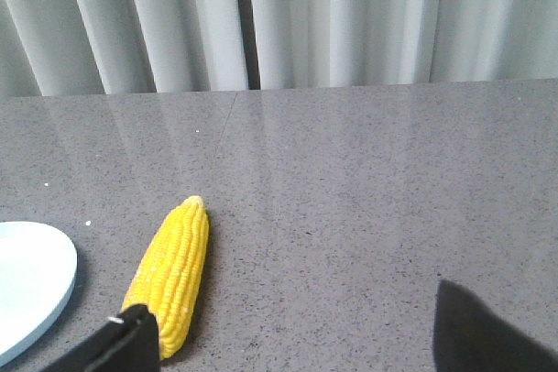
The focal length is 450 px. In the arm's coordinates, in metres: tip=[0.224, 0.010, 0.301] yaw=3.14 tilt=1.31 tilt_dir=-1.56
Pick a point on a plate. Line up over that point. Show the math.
Plate: pixel (38, 254)
Where the gripper would land: below the image
Error right in the image ≈ -0.257 m
Error up in the image ≈ 0.249 m
Image right, in the arm's axes = (cos(yaw), sin(yaw)) = (cos(3.14), sin(3.14)) = (-1.000, 0.002)
Image up, in the arm's axes = (-sin(yaw), cos(yaw)) = (-0.002, -1.000)
Move = error right × image right + error up × image up = -0.257 × (-1.000, 0.002) + 0.249 × (-0.002, -1.000) = (0.257, -0.250) m
New position = tip + move = (0.224, 0.010) + (0.257, -0.250) = (0.481, -0.240) m
Distance to move = √(0.257² + (-0.250)²) = 0.359 m
Lined up before the move (within 0.02 m)? 0.359 ≥ 0.02, so no
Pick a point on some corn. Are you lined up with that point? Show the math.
Corn: pixel (166, 283)
Where the gripper would land: below the image
Error right in the image ≈ -0.108 m
Error up in the image ≈ 0.166 m
Image right, in the arm's axes = (cos(yaw), sin(yaw)) = (cos(3.14), sin(3.14)) = (-1.000, 0.002)
Image up, in the arm's axes = (-sin(yaw), cos(yaw)) = (-0.002, -1.000)
Move = error right × image right + error up × image up = -0.108 × (-1.000, 0.002) + 0.166 × (-0.002, -1.000) = (0.108, -0.166) m
New position = tip + move = (0.224, 0.010) + (0.108, -0.166) = (0.332, -0.156) m
Distance to move = √(0.108² + (-0.166)²) = 0.198 m
Lined up (within 0.02 m)? 0.198 ≥ 0.02, so no
